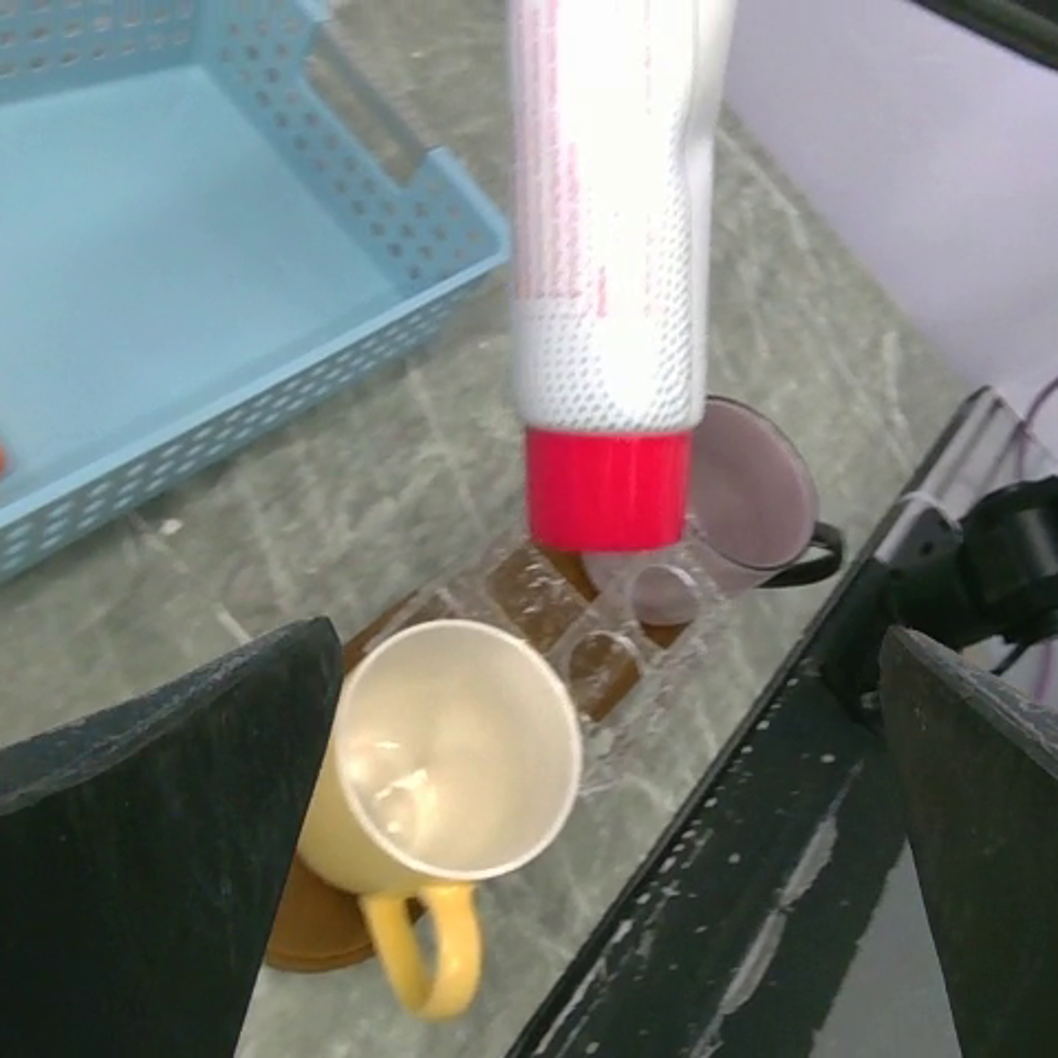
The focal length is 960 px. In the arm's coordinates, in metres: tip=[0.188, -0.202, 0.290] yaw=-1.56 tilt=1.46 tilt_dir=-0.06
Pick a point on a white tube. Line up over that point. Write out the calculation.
White tube: at (616, 221)
Going straight down, the gripper lands at: (226, 913)
Error right in the image ≈ -0.021 m, ignoring height (the point only appears right of the landing spot because of the viewpoint)
Error up in the image ≈ 0.047 m
Image right, in the arm's axes = (cos(yaw), sin(yaw)) = (cos(-1.56), sin(-1.56)) = (0.011, -1.000)
Image up, in the arm's axes = (-sin(yaw), cos(yaw)) = (1.000, 0.011)
Move = error right × image right + error up × image up = -0.021 × (0.011, -1.000) + 0.047 × (1.000, 0.011) = (0.047, 0.022) m
Goal = tip + move = (0.188, -0.202) + (0.047, 0.022) = (0.235, -0.180) m
Distance to move = √(0.047² + 0.022²) = 0.052 m
Already lined up (within 0.02 m)? 0.052 ≥ 0.02, so no
